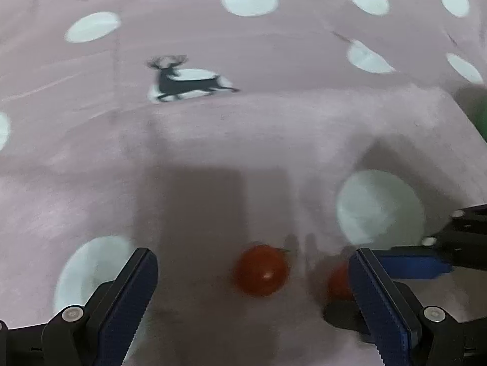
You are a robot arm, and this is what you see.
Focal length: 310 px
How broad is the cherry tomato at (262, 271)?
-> 2.7 centimeters
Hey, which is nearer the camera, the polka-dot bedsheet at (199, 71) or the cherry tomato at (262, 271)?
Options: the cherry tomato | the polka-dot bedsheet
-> the cherry tomato
